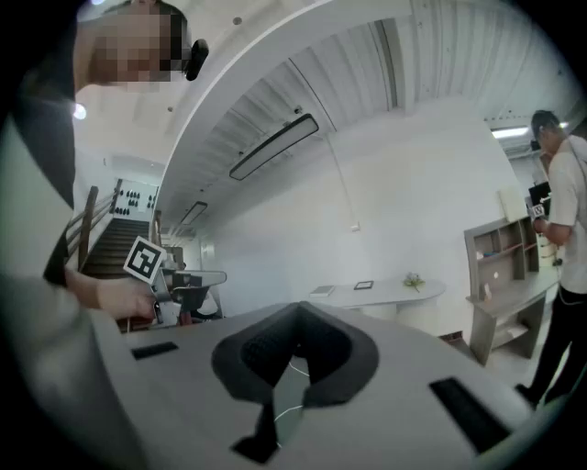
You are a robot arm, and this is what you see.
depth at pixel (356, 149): 54.6 inches
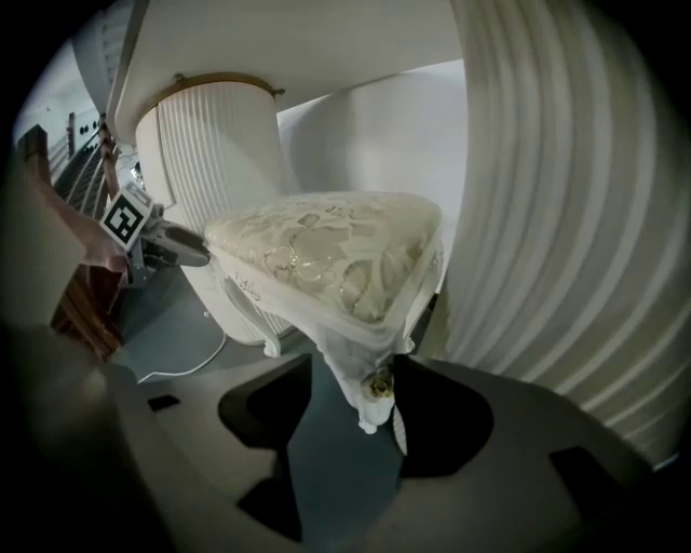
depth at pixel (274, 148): 12.4 inches
